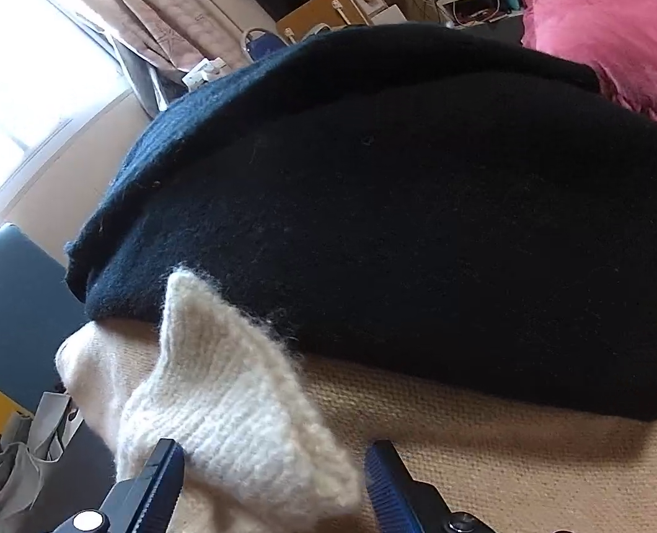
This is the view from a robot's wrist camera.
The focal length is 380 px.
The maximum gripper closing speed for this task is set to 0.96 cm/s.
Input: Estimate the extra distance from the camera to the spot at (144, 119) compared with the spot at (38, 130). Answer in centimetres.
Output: 24.2
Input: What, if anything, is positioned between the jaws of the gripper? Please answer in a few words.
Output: A cream knitted item
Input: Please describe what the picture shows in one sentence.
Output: The picture shows the two jaws of a gripper around a cream knitted item resting on a beige woven surface, with a large black fabric item behind it and a window, a curtain and a pink fabric item in the background.
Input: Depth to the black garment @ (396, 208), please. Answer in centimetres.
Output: 12.1
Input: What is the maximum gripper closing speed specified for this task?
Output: 0.96 cm/s
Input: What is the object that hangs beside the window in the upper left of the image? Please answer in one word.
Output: Curtain
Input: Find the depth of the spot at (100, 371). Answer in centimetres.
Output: 18.2
